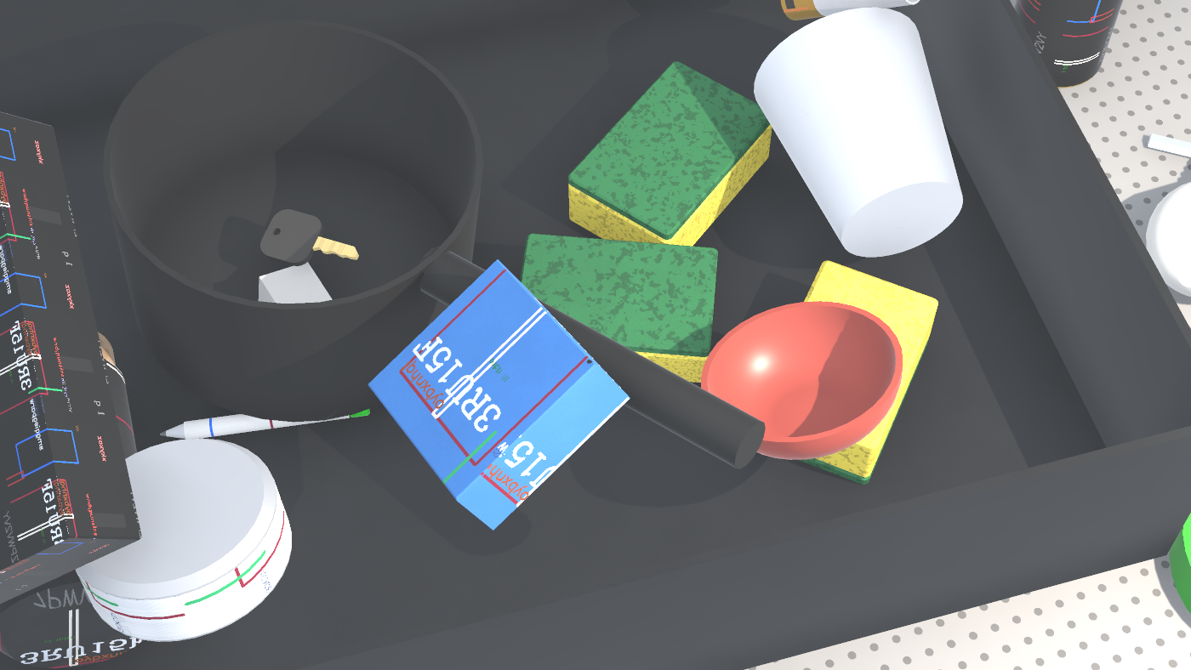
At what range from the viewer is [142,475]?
0.759 meters

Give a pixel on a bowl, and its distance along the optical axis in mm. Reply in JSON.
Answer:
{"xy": [808, 376], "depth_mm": 852}

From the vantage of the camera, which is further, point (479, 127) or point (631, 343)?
point (479, 127)

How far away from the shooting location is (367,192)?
950 millimetres

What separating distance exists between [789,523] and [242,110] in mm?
338

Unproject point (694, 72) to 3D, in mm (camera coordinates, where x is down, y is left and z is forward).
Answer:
(-135, -51, 958)

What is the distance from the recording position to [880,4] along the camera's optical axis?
0.885m

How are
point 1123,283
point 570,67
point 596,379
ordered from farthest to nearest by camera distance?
point 570,67
point 1123,283
point 596,379

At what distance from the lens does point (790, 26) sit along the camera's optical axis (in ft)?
3.359

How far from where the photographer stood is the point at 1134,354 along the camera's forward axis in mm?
824

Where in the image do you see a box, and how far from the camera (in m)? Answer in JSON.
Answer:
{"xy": [496, 394], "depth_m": 0.747}

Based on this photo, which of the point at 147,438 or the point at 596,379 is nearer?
the point at 596,379

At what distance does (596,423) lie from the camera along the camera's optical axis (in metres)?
0.746

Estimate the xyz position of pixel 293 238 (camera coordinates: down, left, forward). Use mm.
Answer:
(-47, 146, 898)

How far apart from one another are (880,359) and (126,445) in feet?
1.108

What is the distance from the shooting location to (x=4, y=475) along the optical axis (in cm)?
70.3

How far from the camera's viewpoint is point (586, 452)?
34.54 inches

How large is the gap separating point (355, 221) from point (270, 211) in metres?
0.043

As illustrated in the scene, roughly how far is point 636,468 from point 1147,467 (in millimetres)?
235
